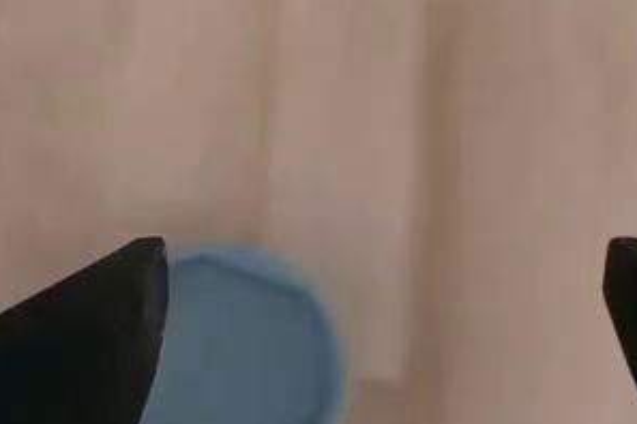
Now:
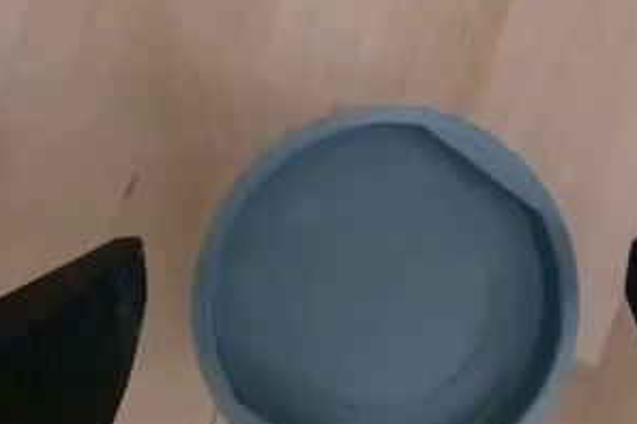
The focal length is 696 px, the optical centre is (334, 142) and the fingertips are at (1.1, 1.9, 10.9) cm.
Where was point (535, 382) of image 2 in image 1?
[319, 414]
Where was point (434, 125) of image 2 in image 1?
[215, 249]
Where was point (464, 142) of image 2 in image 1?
[240, 259]
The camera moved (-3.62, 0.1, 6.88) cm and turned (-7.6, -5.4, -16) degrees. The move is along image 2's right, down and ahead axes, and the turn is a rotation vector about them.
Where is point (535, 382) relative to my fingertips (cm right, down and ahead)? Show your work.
In image 1: (319, 414)
Lens distortion: small
Without the rotation = (319, 414) rotated by (7.6, 5.4, 16) degrees = (324, 308)
Disparity in x = 324 - 535 = -211 px
Pixels from centre = 324 - 334 = -10 px
Depth = (focal length · move right - pixels from centre · move ahead) / disparity = (696 · (-3.62) - (-10) · 6.88) / (-211) = (-2519.52 - (-68.8)) / (-211) = -2450.72 / (-211) = 11.6 cm
Right of the camera = (x - centre x) · depth / focal length = (535 - 334) · 11.6 / 696 = 3.4 cm
Down from the camera = (y - centre y) · depth / focal length = (382 - 142) · 11.6 / 696 = 4.0 cm
From the fingertips = (right, down, depth) - fingertips = (3.4, 4.0, 11.6) - (1.1, 1.9, 10.9) = (2.3, 2.1, 0.7) cm
Between the fingers? no
